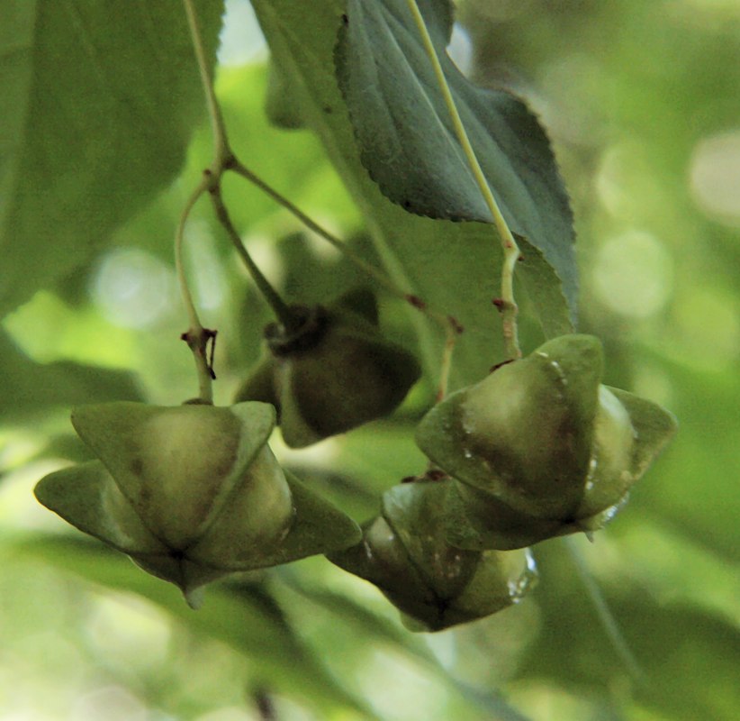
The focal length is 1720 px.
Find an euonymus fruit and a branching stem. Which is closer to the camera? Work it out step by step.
Euonymus fruit: at (192, 491), depth ≈ 8.9 cm
Branching stem: at (369, 270), depth ≈ 11.0 cm
Compare the depths: 8.9 < 11.0
Answer: euonymus fruit
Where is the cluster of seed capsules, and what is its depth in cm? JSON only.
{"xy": [422, 522], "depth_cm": 9.8}
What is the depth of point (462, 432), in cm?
8.9
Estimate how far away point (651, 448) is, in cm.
9.1
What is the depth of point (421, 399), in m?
0.140
